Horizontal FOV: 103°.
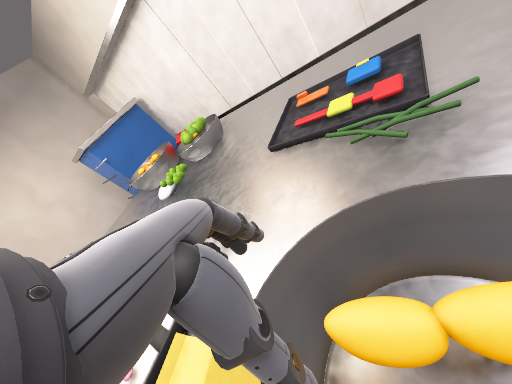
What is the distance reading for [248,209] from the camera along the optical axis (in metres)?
0.827

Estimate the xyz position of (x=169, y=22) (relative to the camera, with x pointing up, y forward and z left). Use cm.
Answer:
(127.5, 152.6, 65.1)

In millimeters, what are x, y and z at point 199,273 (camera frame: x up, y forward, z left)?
(-32, 79, 22)

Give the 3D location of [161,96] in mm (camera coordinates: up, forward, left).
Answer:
(1027, 2182, 1016)

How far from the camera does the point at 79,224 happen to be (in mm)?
2742

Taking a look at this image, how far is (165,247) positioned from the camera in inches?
2.93

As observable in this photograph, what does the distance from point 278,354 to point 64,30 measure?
329.7cm

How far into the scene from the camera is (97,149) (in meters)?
1.978

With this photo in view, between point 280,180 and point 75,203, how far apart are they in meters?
3.184

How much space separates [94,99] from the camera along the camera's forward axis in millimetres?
2873

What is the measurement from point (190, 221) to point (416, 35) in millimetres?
1130

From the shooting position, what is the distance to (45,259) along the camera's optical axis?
2.479 meters

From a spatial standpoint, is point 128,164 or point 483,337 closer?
point 483,337

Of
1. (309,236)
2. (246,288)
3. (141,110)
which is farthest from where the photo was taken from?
(141,110)

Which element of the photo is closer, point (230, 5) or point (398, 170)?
point (398, 170)

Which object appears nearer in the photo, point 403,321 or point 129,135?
point 403,321

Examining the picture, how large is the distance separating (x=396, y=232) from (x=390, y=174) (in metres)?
0.250

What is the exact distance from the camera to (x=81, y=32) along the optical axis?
2033mm

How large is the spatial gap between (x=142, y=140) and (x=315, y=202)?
2.296 m

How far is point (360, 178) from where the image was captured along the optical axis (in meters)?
0.586

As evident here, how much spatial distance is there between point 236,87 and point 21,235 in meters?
2.983

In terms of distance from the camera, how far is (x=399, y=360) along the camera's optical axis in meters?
0.211

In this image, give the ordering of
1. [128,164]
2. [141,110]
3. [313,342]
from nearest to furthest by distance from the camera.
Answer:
1. [313,342]
2. [128,164]
3. [141,110]
